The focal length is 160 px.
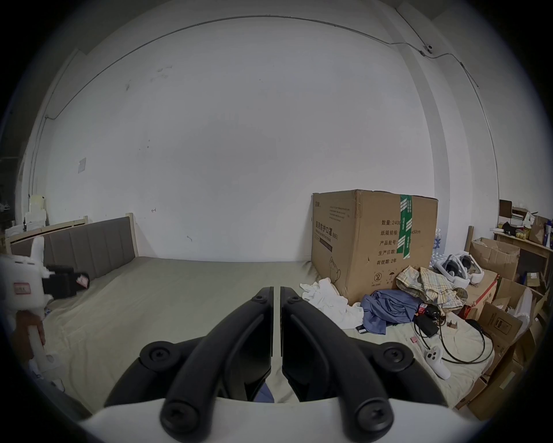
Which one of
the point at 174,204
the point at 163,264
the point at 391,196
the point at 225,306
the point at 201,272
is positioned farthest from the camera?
the point at 174,204

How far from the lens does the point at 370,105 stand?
3.390 ft

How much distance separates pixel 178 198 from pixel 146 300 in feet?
2.566

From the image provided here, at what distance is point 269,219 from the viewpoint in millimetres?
1152

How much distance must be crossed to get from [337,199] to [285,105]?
85.9cm

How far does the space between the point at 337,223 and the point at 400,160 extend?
1068mm

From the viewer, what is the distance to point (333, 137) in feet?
3.537

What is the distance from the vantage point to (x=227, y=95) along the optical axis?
1000mm

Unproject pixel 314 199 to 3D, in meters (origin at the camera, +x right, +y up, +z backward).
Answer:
(0.266, 0.156, -1.100)

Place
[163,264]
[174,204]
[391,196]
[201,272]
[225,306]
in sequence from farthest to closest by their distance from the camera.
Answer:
[174,204]
[163,264]
[201,272]
[225,306]
[391,196]

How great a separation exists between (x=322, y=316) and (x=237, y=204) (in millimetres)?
1109

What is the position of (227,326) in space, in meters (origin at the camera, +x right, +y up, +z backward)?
(-0.022, -0.048, -0.064)

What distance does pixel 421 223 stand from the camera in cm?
56.3

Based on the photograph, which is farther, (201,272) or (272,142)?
(272,142)

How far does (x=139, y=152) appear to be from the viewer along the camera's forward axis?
1.009 m

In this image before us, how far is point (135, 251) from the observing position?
3.565 feet

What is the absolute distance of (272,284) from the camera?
0.835m

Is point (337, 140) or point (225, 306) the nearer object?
point (225, 306)

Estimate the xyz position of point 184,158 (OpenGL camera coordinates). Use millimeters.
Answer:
(-694, 483, -1055)

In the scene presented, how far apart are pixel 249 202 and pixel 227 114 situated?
704 millimetres

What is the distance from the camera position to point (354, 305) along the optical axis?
0.548 meters

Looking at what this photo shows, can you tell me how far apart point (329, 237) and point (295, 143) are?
0.703 meters

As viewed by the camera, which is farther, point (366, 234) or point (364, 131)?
point (364, 131)
